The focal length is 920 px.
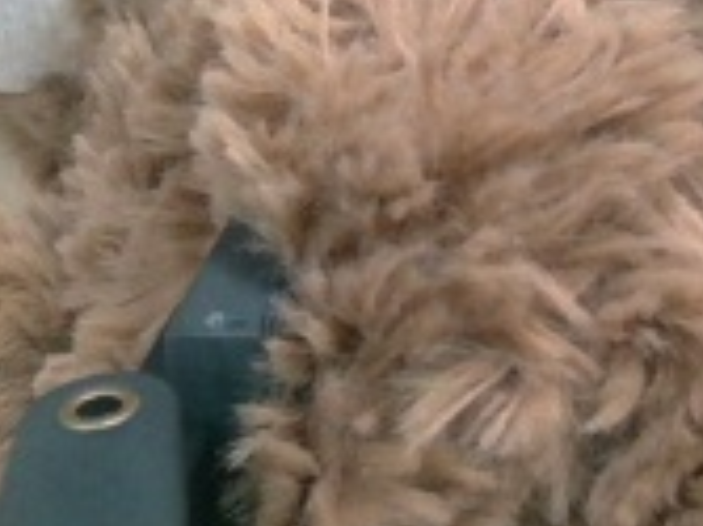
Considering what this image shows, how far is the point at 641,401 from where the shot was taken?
2.70 inches

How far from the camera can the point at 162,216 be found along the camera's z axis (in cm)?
9.7

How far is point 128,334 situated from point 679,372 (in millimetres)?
55

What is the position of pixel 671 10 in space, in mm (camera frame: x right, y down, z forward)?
(29, -23, 80)

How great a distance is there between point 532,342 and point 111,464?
3.1 cm

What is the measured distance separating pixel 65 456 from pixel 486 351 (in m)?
0.031

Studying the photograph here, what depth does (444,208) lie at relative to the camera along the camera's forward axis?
7.4 cm

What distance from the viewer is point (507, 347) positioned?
0.230 ft

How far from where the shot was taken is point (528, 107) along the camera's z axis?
75mm

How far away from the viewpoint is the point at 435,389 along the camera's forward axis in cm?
7.0

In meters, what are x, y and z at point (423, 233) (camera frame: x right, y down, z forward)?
(0.006, -0.002, 0.074)

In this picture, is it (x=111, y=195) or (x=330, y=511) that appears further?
(x=111, y=195)

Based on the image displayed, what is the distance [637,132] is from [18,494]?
0.177 feet

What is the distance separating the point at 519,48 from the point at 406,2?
1.2 cm

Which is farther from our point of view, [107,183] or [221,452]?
[107,183]

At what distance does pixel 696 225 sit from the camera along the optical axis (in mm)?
71

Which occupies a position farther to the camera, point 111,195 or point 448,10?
point 111,195

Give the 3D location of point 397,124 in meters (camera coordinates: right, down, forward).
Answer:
(0.004, -0.012, 0.076)

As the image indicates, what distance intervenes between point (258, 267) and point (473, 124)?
2.3 centimetres

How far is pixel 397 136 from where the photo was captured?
7.6 cm

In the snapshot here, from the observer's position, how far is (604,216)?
2.86 inches
